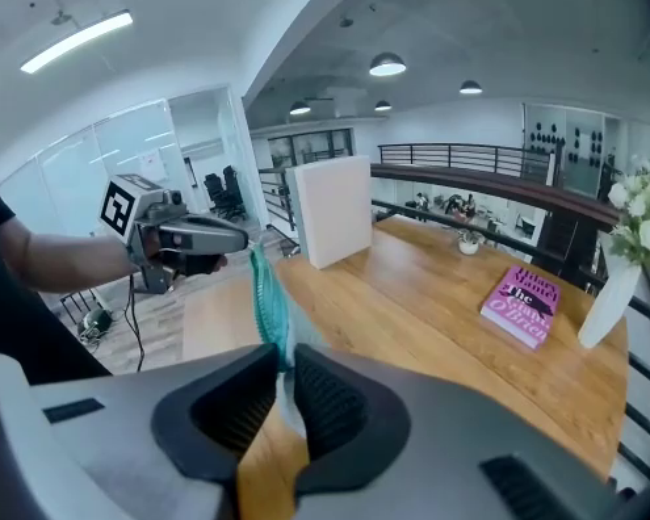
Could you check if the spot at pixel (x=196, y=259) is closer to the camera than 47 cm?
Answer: Yes.
